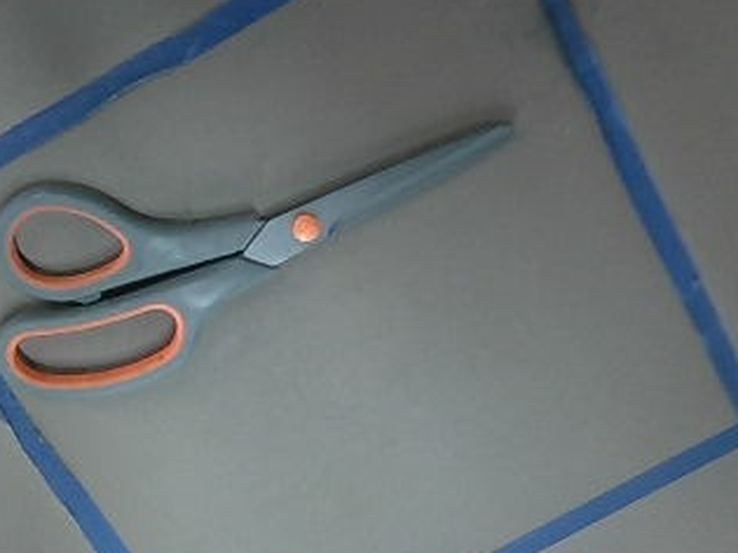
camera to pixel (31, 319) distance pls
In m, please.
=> 0.367 m
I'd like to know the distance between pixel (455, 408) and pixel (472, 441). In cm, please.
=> 1.5 cm
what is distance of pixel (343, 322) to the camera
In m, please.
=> 0.401 m
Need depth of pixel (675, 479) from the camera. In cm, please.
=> 43.2 cm
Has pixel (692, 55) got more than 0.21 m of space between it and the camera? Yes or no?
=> yes
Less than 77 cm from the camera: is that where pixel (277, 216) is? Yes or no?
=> yes
